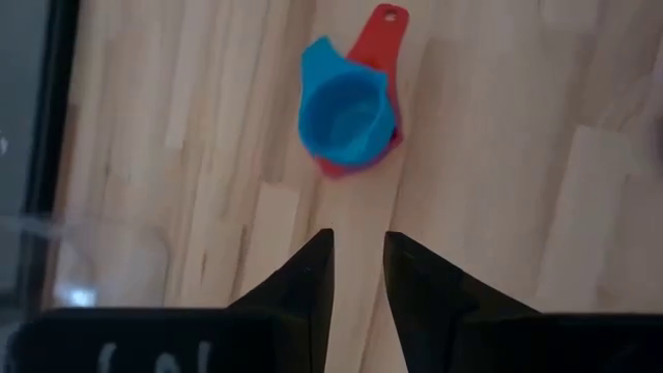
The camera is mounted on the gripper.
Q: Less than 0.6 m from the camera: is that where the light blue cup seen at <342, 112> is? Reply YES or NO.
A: YES
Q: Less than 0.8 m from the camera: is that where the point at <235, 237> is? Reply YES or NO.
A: YES
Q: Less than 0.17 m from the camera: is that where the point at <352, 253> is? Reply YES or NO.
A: NO
